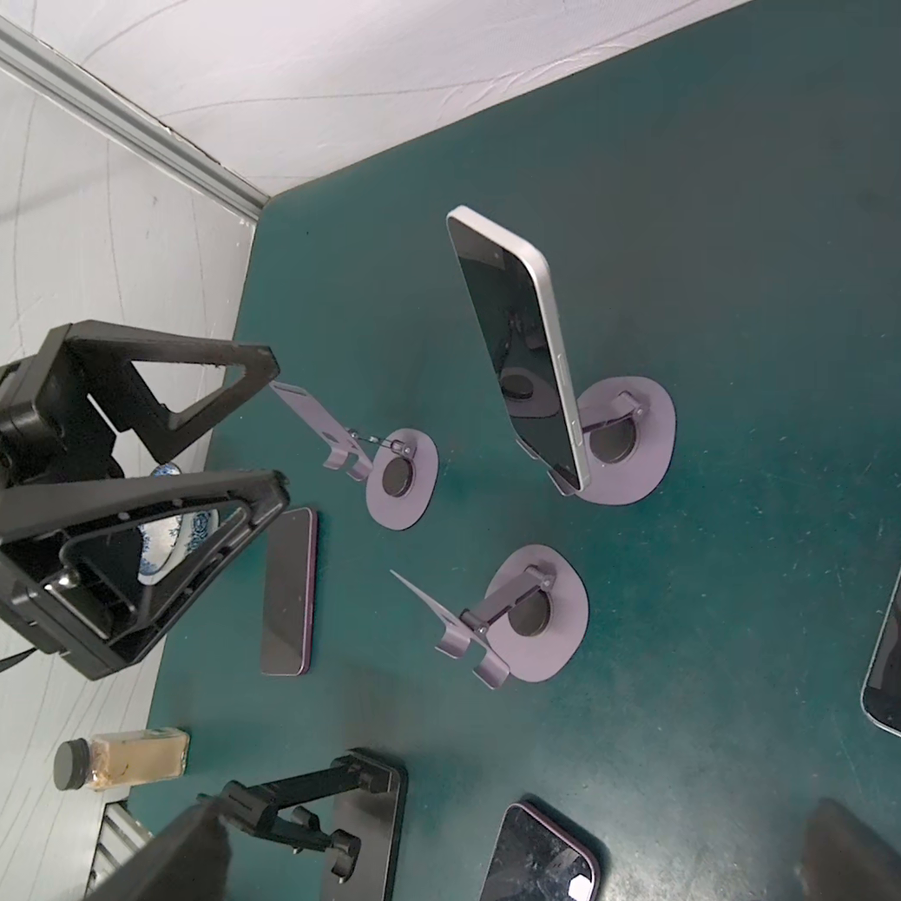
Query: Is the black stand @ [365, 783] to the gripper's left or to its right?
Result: Left
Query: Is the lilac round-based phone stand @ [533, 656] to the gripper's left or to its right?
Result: Right
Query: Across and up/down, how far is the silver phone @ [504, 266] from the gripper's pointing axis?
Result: 0.2cm to the left, then 6.2cm up
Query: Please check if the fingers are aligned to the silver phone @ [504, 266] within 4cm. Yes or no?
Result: No
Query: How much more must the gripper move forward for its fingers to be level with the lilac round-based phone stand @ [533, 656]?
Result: 25.6cm
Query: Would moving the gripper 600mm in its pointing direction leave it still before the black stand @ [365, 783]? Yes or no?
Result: No
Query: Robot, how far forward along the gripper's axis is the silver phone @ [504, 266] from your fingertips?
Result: 20.4cm
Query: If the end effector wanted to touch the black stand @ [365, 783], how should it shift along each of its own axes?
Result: 10.6cm to the left, then 28.1cm down, then 24.2cm forward
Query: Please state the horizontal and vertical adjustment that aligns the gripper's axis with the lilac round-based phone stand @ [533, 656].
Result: 1.8cm to the right, then 17.9cm down
